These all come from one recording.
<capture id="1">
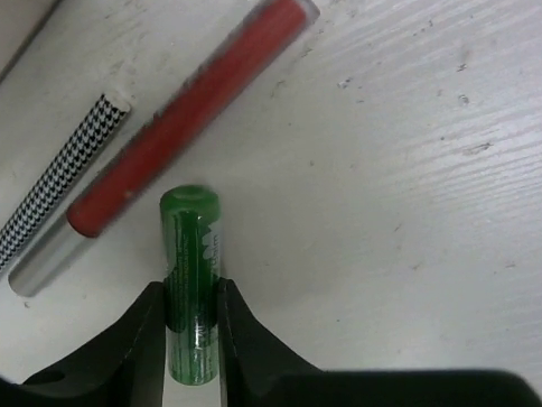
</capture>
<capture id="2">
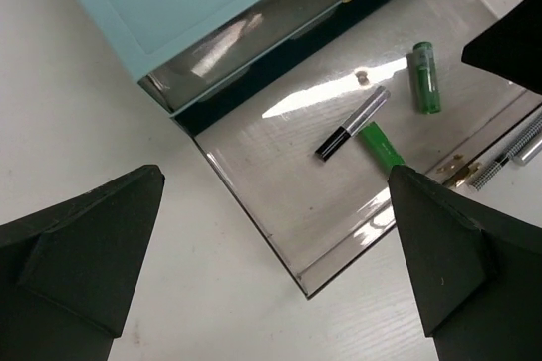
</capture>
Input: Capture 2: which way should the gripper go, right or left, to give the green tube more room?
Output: Left.
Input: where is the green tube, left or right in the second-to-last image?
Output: Left.
